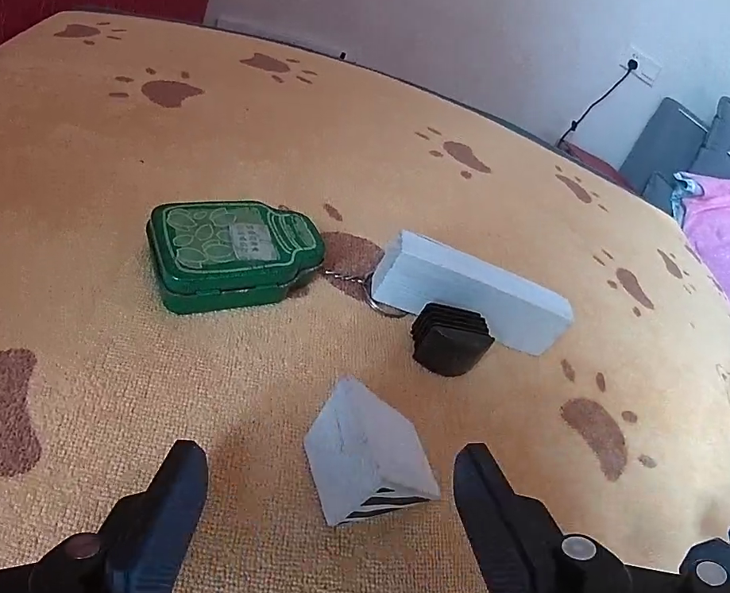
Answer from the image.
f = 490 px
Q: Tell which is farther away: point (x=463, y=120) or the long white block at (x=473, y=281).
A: point (x=463, y=120)
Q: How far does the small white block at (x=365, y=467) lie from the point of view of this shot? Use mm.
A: 111 millimetres
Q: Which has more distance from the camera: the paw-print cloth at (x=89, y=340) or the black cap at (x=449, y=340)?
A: the black cap
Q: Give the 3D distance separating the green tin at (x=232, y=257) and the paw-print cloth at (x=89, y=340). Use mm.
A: 57 millimetres
